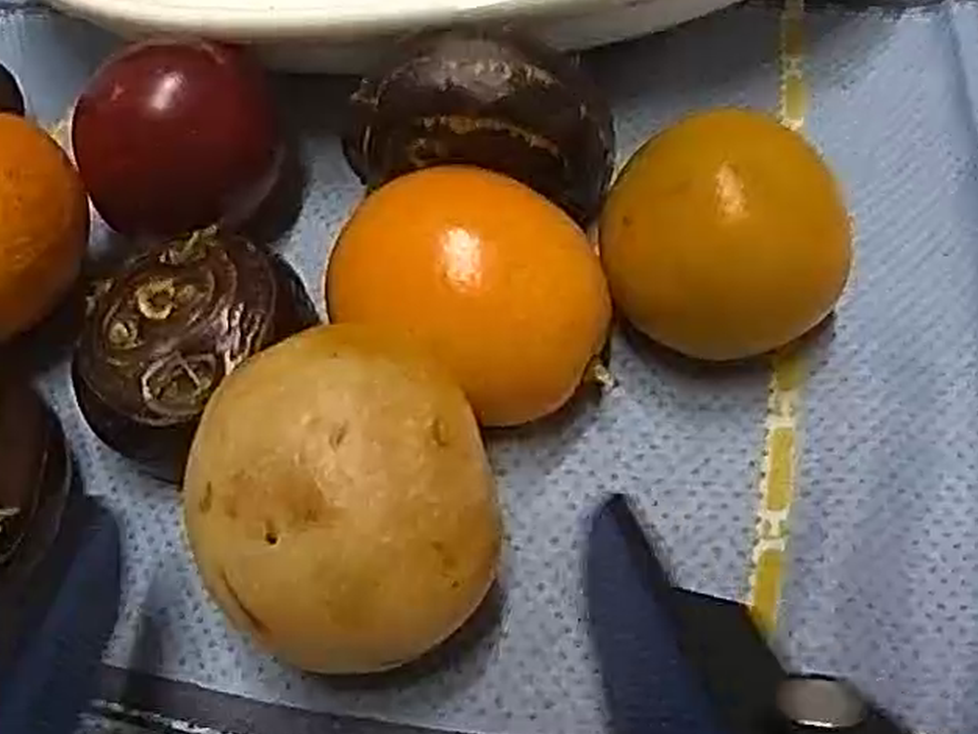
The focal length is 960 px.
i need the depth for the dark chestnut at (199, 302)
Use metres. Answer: 0.141 metres
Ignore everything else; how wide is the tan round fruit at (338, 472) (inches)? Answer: 1.4 inches
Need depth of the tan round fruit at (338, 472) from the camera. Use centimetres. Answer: 10.1 centimetres
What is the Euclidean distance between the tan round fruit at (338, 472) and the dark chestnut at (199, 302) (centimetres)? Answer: 4.8 centimetres
